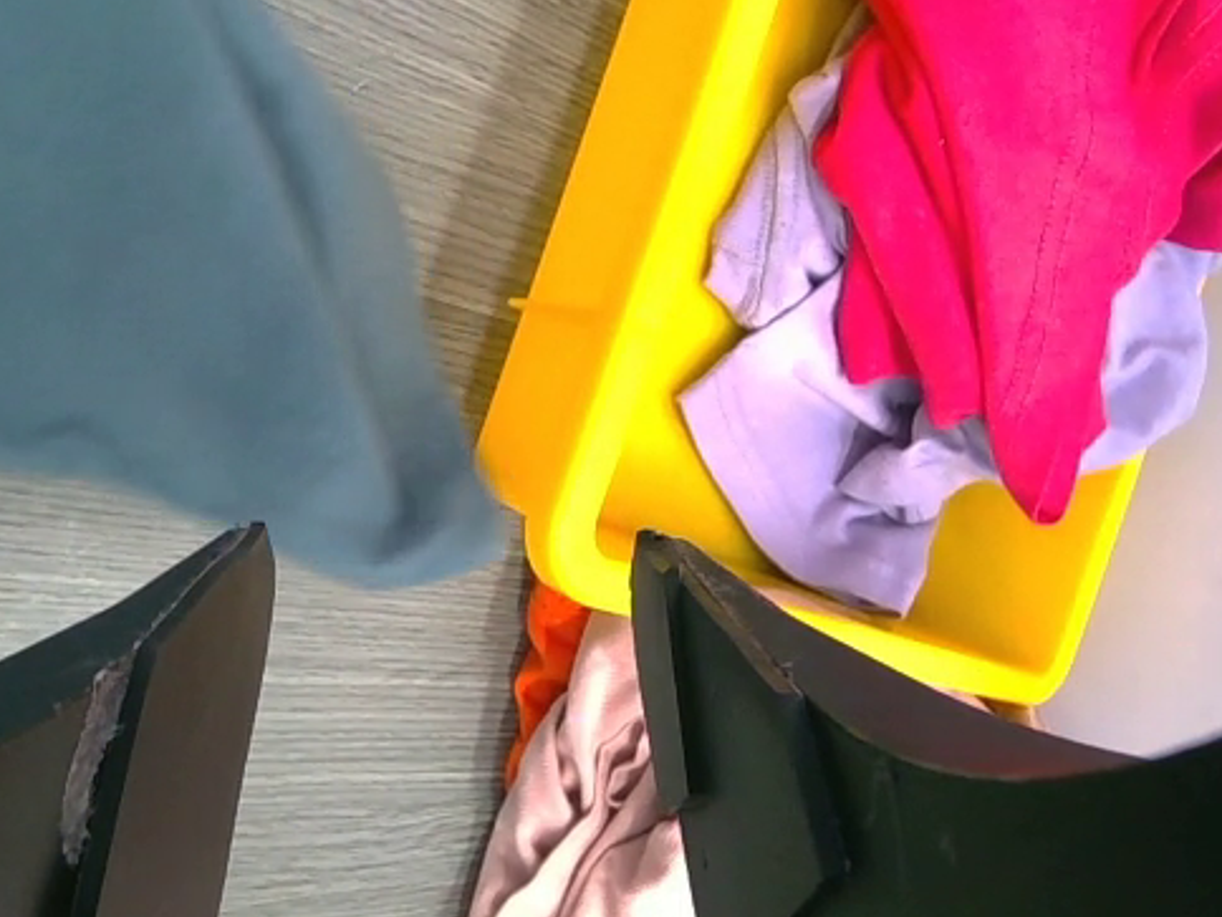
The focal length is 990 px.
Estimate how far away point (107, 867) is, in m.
0.082
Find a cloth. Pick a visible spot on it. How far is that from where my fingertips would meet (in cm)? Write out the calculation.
Where the fingertips would meet: pixel (454, 558), depth: about 14.9 cm
Cloth: pixel (1011, 167), depth: about 27.0 cm
Ahead = object depth - fingertip depth = 27.0 - 14.9 = 12.1 cm
Right of the fingertips: about 15.1 cm
Down from the fingertips: about -9.2 cm
Straight-line distance = sqrt(ahead^2 + right^2 + down^2) = sqrt(12.1^2 + 15.1^2 + (-9.2)^2) = 21.4 cm
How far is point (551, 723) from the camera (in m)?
0.274
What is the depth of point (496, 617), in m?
0.287
